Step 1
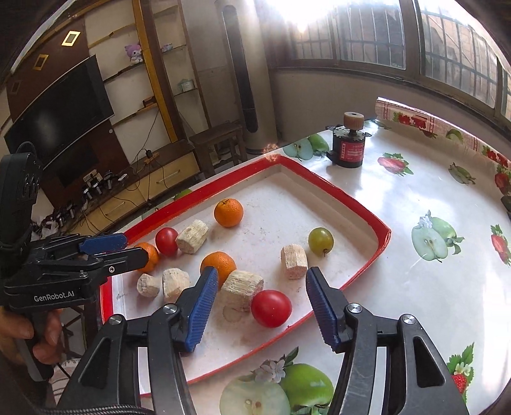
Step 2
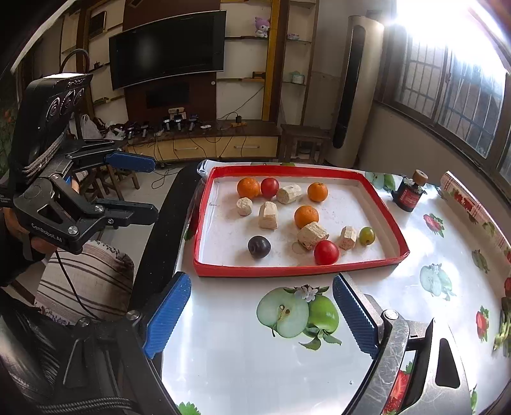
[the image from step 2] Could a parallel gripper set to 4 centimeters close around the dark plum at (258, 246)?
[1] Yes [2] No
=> [1]
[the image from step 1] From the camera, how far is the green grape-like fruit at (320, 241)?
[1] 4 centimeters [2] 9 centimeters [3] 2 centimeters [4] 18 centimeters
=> [4]
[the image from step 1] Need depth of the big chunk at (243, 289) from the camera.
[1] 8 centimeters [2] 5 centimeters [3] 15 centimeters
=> [3]
